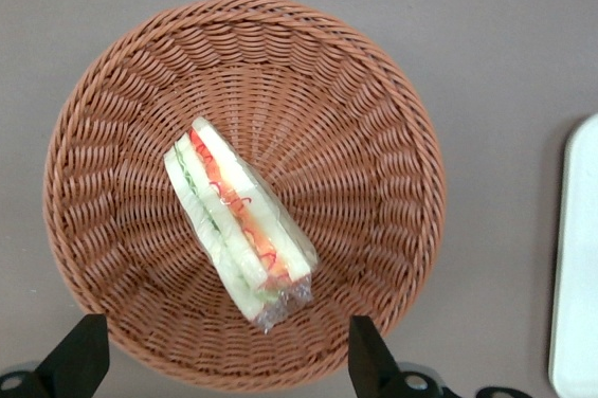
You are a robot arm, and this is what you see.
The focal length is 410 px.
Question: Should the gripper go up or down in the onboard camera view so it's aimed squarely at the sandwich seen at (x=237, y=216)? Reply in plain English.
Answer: From the wrist cam's viewpoint, getting the tool on the sandwich seen at (x=237, y=216) means going up.

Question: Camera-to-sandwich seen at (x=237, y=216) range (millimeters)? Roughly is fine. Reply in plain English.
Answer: The depth at the sandwich seen at (x=237, y=216) is 258 mm.

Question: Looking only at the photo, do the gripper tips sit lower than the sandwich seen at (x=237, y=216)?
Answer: Yes.

